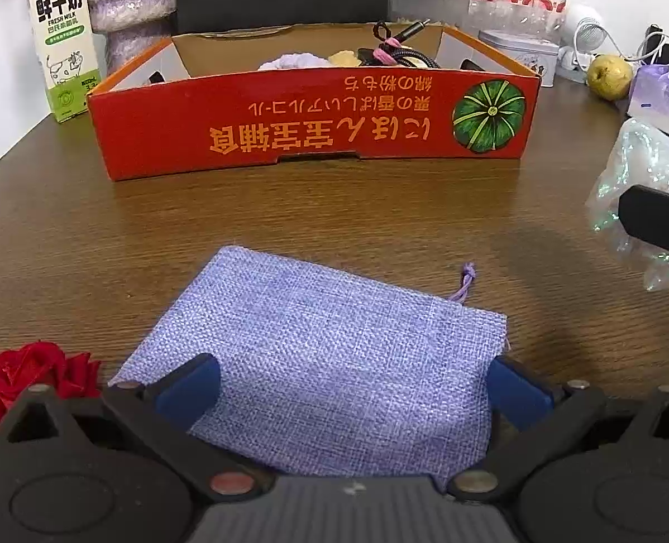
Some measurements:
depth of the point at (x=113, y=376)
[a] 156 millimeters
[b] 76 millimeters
[a]
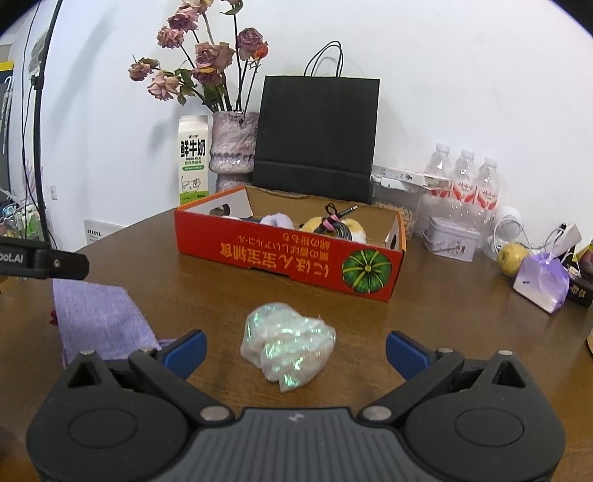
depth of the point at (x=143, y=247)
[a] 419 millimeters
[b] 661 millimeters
[a]
